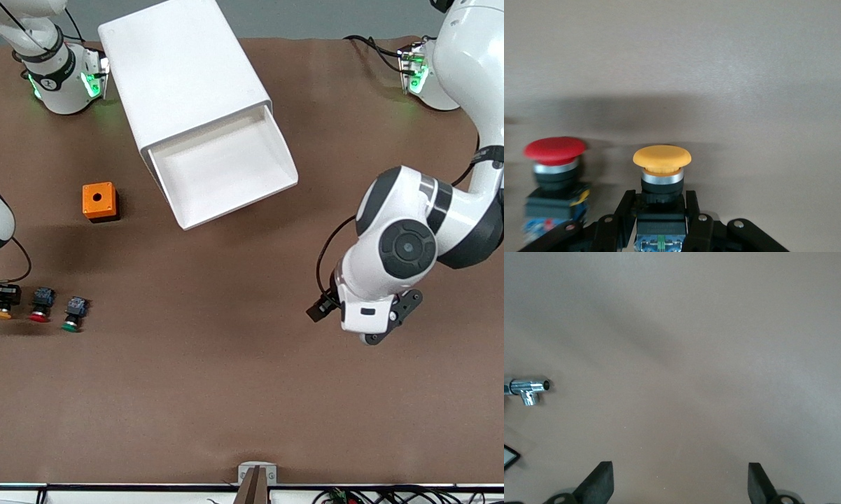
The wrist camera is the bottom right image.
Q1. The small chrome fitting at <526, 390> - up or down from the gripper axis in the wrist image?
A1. Up

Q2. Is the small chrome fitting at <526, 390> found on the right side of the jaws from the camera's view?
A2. Nope

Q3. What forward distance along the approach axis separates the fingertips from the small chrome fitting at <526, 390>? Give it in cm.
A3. About 15.9 centimetres

